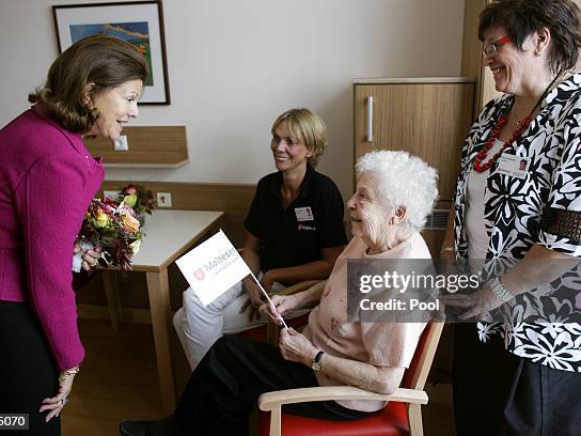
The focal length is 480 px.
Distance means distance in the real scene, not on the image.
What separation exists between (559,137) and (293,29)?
65.9 inches

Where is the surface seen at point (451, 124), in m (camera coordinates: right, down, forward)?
(0.69, -0.40, 2.08)

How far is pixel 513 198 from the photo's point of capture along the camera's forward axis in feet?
4.47

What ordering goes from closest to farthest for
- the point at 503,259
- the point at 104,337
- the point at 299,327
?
the point at 503,259, the point at 299,327, the point at 104,337

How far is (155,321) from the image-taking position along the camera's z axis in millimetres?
2181

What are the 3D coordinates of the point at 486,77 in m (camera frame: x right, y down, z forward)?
(0.77, -0.55, 1.91)

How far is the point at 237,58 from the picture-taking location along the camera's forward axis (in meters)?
2.69

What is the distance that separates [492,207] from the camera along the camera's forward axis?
1.45m

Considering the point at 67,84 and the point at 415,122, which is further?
the point at 415,122

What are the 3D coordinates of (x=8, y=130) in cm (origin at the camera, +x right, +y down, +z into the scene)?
(-68, -21, 117)

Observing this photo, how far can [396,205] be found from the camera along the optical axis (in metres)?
1.53

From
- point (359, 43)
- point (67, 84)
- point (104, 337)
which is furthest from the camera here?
point (104, 337)

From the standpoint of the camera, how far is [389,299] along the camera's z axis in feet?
4.69

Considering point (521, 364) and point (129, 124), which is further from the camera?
point (129, 124)

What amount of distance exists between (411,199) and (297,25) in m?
1.48

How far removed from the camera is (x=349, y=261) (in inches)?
67.0

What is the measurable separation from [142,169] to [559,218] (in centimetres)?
239

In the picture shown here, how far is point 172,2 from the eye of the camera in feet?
8.81

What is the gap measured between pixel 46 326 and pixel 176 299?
202cm

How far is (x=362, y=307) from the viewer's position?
149 centimetres

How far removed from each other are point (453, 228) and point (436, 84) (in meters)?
0.64

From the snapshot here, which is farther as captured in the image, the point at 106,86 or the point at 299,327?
the point at 299,327

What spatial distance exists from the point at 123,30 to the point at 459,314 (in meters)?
2.35
